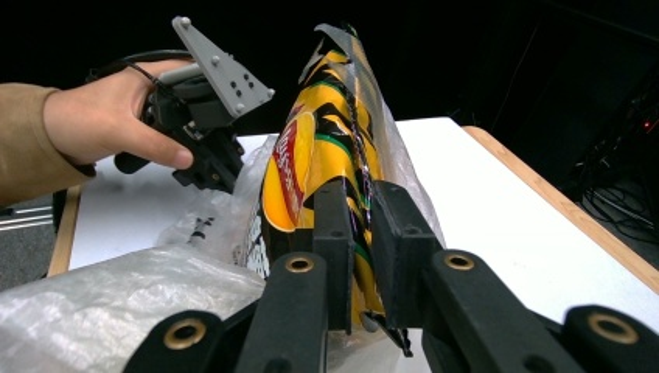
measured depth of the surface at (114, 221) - 308 millimetres.
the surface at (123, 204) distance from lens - 323 millimetres.
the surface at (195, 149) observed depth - 267 millimetres.
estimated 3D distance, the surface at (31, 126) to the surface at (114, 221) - 101 millimetres.
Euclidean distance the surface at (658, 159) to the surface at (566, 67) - 752 millimetres.
